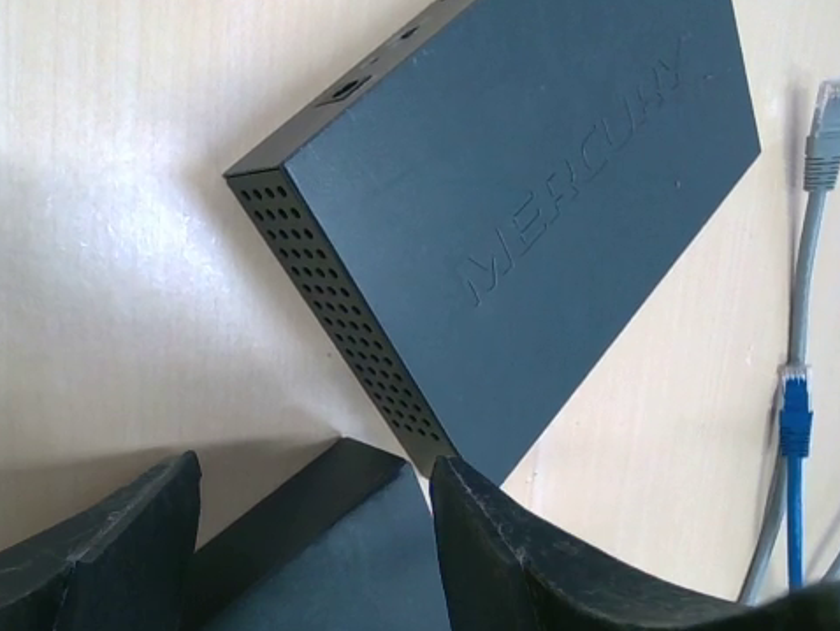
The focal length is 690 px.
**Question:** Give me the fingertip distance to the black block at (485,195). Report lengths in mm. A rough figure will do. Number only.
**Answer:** 72

